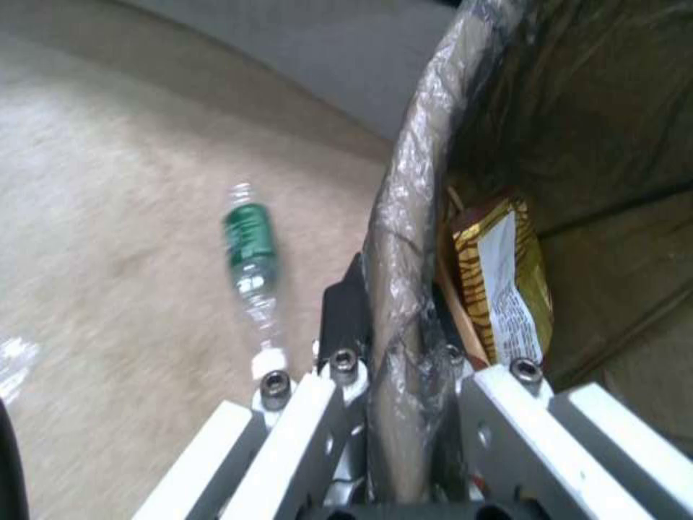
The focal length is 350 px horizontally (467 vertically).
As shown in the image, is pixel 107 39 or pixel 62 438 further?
pixel 107 39

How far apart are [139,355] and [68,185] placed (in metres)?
0.210

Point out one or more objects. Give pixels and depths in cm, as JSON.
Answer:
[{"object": "green-labelled bottle", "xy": [250, 245], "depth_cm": 41.9}]

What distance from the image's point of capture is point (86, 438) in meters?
0.353

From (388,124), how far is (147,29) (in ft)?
1.328

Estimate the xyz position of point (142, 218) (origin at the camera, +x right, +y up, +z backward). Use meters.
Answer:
(-0.259, 0.041, -0.449)

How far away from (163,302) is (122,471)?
0.138 metres

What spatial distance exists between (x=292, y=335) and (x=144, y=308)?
0.172 metres

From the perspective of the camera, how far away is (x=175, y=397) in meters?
0.375

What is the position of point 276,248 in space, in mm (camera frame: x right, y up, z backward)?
(-92, 14, -479)

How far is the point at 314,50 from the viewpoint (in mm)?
523

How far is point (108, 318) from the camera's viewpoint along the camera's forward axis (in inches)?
15.75

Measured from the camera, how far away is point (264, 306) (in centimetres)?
41.2

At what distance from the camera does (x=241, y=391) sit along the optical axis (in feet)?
1.330

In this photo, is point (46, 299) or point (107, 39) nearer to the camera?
point (46, 299)

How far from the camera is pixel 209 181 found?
1.593 feet

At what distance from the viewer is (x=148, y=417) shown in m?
0.364

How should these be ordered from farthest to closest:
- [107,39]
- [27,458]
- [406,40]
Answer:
1. [107,39]
2. [406,40]
3. [27,458]
